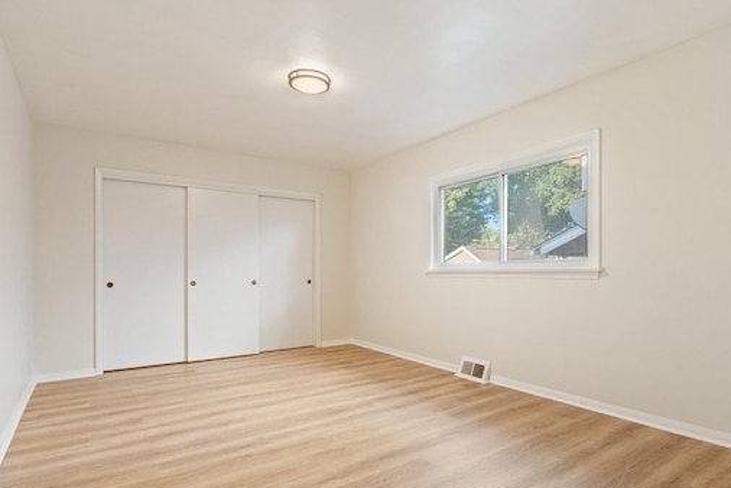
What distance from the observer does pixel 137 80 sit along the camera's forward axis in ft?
10.6

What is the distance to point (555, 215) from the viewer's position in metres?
3.30

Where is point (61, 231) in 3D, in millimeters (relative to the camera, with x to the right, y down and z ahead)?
(-2956, -106, 4167)

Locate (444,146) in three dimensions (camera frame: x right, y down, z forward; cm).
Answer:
(86, -104, 435)

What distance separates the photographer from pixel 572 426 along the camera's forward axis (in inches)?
99.5

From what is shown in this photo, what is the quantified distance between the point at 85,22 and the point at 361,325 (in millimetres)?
4239

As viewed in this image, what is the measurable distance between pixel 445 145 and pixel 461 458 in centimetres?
316

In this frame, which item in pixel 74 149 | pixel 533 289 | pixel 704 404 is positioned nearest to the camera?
pixel 704 404

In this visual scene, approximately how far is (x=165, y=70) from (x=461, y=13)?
2.12m

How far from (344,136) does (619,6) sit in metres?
2.77

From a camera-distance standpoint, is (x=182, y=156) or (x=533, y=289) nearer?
(x=533, y=289)

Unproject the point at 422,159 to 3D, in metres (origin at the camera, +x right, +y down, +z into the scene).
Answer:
(0.67, -0.96, 4.64)

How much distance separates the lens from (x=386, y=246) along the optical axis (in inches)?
204

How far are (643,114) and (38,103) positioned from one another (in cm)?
480

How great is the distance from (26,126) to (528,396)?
190 inches

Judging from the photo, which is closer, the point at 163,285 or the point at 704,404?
the point at 704,404

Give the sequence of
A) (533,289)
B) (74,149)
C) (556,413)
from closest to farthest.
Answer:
(556,413) < (533,289) < (74,149)

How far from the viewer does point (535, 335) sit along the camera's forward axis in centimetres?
328

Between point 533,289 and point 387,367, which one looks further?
point 387,367

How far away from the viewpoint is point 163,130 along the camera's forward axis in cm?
436

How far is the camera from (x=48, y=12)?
8.03 ft

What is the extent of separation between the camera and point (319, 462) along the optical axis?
2.15 meters

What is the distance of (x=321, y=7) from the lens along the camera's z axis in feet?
7.60
